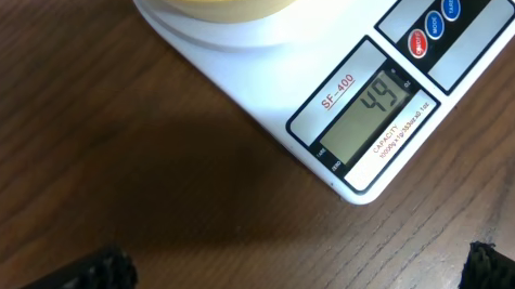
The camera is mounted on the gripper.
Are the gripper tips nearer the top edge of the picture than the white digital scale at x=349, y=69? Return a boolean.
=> False.
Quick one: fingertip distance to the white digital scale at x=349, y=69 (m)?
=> The gap between the jaw tips and the white digital scale at x=349, y=69 is about 0.116 m.
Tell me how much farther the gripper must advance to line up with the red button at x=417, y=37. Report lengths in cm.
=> The fingertips would draw level with the red button at x=417, y=37 after a forward move of 12.4 cm.
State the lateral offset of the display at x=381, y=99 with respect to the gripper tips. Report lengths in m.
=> The left/right displacement of the display at x=381, y=99 relative to the tool tip is 0.042 m right.
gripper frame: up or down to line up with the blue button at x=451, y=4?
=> In the gripper frame, pointing straight at the blue button at x=451, y=4 requires the gripper to move up.
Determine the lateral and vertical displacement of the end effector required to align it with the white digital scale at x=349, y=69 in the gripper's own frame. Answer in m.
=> The alignment correction needed for the white digital scale at x=349, y=69 in the tool frame is 0.026 m right and 0.027 m up.
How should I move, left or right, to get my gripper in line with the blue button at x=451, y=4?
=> In this image, the blue button at x=451, y=4 sits on the gripper's right.
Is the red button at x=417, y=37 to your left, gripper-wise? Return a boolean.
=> false
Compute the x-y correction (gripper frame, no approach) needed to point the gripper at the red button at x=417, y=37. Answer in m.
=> The sideways and vertical offset from the gripper's axis to the red button at x=417, y=37 is 0.063 m right and 0.041 m up.
